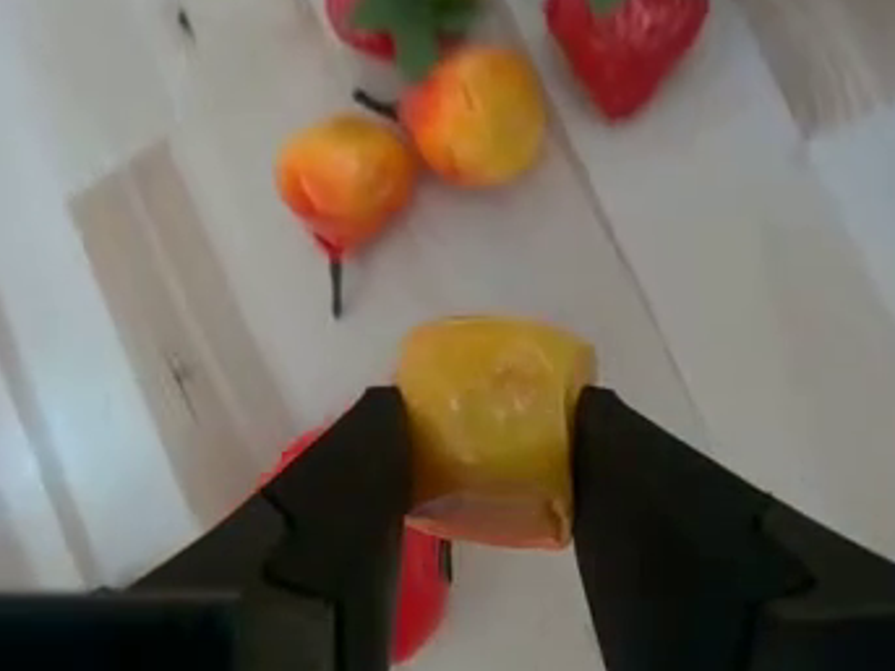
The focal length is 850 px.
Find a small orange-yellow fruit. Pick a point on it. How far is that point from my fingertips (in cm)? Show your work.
Where the fingertips would meet: pixel (493, 425), depth ≈ 10.9 cm
Small orange-yellow fruit: pixel (491, 426), depth ≈ 9.9 cm
Ahead = object depth - fingertip depth = 9.9 - 10.9 = -1.0 cm
Right of the fingertips ≈ -0.1 cm
Down from the fingertips ≈ -0.2 cm
Straight-line distance = √(ahead² + right² + down²) = √((-1.0)² + (-0.1)² + (-0.2)²) = 1.0 cm
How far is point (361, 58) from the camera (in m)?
0.210
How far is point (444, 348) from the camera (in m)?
0.106
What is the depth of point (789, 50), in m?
0.179
